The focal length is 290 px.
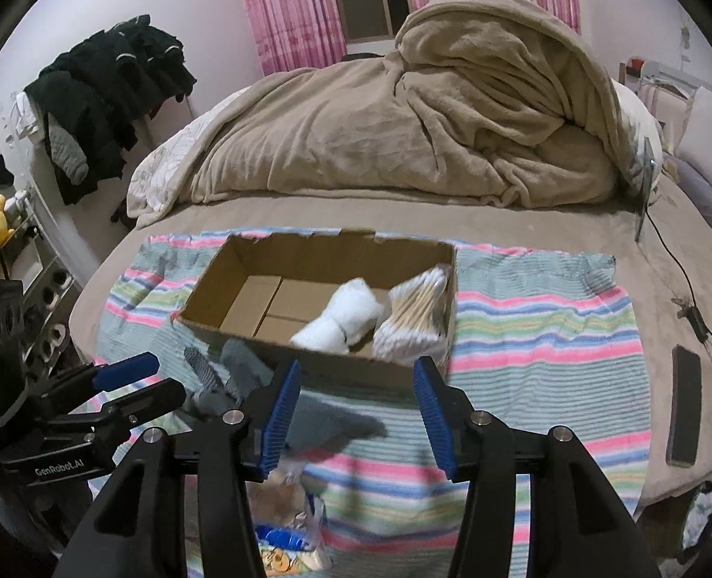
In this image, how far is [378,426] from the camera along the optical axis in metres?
0.20

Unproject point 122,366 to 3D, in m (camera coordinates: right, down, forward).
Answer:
(-0.177, 0.059, 0.157)

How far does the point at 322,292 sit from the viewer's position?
1.058ft

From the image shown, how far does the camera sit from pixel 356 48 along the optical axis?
78.49 inches

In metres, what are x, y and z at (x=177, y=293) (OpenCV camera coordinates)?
(-0.268, 0.007, 0.370)

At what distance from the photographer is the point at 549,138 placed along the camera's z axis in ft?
1.19

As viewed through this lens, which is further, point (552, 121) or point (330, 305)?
point (552, 121)

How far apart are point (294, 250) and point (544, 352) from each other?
0.28 meters

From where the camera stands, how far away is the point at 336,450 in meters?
0.22

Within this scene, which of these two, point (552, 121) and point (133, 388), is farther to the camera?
point (552, 121)

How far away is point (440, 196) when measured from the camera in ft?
1.53

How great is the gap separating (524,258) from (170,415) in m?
0.45

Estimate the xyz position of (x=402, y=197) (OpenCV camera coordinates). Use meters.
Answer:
(0.082, -0.160, 0.479)

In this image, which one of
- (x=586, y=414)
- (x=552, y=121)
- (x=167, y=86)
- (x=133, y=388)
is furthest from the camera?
(x=167, y=86)

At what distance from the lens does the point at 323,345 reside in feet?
0.77

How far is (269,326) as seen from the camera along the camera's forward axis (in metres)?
0.30

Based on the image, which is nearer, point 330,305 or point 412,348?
point 412,348

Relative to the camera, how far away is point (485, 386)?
0.21m

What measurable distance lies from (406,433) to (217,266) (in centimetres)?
26.3

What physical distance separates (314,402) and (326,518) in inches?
4.82

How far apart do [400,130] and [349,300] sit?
333mm

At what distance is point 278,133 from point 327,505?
23.15 inches

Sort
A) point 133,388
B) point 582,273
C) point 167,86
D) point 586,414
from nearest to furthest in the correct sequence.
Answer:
point 586,414
point 133,388
point 582,273
point 167,86
